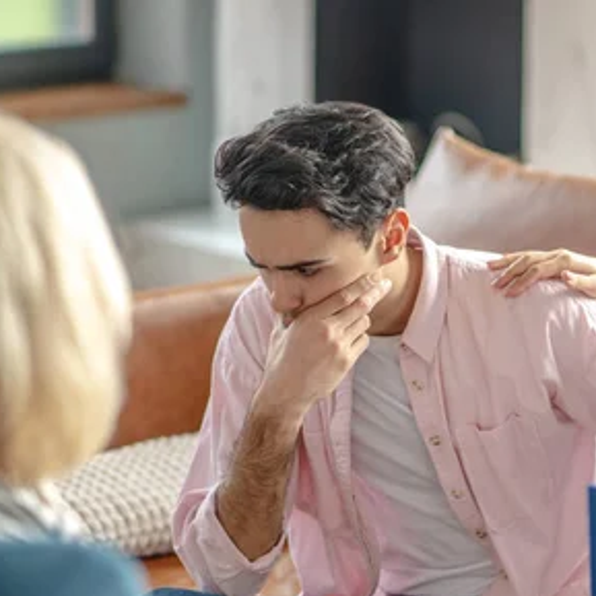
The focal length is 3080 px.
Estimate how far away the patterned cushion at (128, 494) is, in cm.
443.1
